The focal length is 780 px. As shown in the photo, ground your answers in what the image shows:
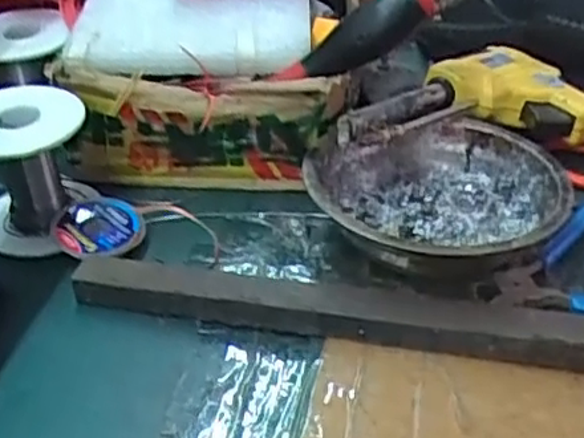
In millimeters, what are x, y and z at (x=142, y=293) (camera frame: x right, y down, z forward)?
(-70, 35, 366)

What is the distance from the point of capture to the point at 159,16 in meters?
0.440

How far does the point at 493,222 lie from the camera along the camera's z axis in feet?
1.288

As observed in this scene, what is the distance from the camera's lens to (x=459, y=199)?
38.8 centimetres

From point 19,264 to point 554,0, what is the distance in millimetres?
415

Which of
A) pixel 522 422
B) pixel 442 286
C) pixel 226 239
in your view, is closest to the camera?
pixel 522 422

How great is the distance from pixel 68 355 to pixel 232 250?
9.8cm

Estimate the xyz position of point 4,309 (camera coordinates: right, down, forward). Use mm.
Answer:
(-138, 44, 376)

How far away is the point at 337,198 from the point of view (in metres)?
0.407

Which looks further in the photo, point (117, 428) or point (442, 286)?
point (442, 286)

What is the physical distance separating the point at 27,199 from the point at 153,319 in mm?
102

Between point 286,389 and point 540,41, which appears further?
point 540,41

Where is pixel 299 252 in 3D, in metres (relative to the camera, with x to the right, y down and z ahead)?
(0.004, 0.017, 0.401)

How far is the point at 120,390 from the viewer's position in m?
0.338

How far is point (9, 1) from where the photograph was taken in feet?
1.554

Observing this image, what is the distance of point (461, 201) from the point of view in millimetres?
387

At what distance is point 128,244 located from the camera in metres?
0.395

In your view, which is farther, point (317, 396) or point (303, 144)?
point (303, 144)

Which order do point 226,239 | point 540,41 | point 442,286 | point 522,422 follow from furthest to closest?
point 540,41, point 226,239, point 442,286, point 522,422

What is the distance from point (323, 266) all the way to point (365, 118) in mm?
77

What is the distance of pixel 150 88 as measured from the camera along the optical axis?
0.409 meters

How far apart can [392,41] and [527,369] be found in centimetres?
17.3

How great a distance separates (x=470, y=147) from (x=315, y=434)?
0.640 ft
